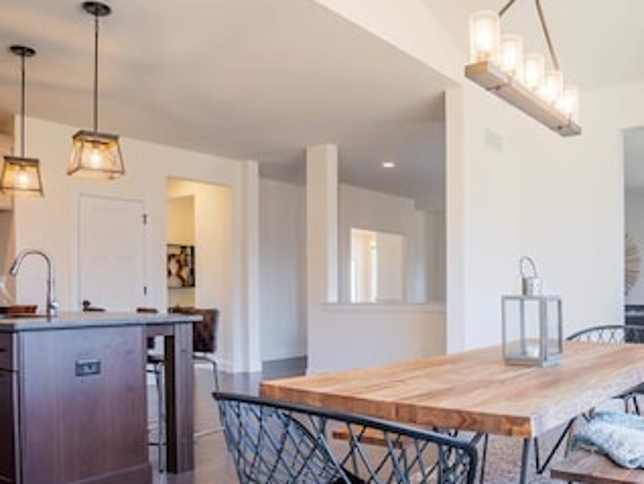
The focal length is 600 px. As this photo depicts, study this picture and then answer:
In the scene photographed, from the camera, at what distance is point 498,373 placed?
1.95 metres

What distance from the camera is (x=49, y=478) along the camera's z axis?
2936 mm

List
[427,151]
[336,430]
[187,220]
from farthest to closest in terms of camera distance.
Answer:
[187,220]
[427,151]
[336,430]

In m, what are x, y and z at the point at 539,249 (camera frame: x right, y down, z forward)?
(1.93, 0.06, 5.04)

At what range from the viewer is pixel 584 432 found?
1.88 metres

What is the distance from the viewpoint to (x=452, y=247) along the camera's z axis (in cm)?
470

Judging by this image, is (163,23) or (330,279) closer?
(163,23)

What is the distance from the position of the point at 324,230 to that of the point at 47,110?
261 cm

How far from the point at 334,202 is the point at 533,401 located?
5189 mm

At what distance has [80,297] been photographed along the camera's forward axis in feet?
20.6

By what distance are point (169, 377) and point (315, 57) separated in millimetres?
2337

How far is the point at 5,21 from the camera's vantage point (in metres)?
4.05

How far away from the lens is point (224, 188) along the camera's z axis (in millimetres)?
7727

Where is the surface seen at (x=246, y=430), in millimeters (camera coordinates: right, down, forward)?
(-169, 448, 1433)

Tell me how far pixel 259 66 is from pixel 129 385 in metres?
2.45

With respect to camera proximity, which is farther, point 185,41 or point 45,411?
point 185,41

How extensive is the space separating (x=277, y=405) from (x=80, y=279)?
5.39 meters

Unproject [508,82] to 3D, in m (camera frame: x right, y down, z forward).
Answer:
(0.75, -0.63, 2.33)

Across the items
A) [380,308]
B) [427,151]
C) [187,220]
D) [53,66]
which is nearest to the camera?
[53,66]

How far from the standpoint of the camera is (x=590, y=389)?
161cm

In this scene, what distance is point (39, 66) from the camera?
4.76 meters

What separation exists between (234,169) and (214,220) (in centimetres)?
80

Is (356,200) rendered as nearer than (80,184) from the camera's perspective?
No
